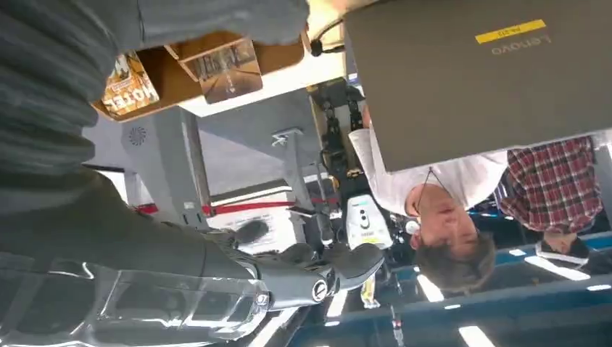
What's the 3D distance the surface at (163, 123) to the card box located at (208, 60)? I need it in m. A rough figure will do. Return JSON.
Answer: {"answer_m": 1.3}
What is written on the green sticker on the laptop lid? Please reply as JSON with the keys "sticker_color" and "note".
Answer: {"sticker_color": "yellow", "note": "The sticker on the laptop lid is yellow, not green, and its small print is too hard to read with confidence."}
Is the card box located at (208, 60) nearer the camera than the surface at (163, 123), or is it the reverse? Return JSON.
Answer: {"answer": "card box located at (208, 60)"}
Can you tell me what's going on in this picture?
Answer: The view is upside down and shows a dark robotic arm reaching beside a table that holds a laptop and a brown box with picture cards. A dark-haired person in a light top is behind the laptop, with someone in a checked shirt nearby. The background looks like a large indoor space with bright ceiling lights.
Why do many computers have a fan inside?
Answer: The fan moves hot air away so the parts inside don't overheat.
Depth of the surface at (309, 138) from the viewer? I need it in m. A rough figure will do. Return JSON.
Answer: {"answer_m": 4.0}
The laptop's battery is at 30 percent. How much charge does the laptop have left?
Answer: 30 percent
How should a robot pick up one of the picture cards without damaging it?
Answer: Grip it lightly by the edges.
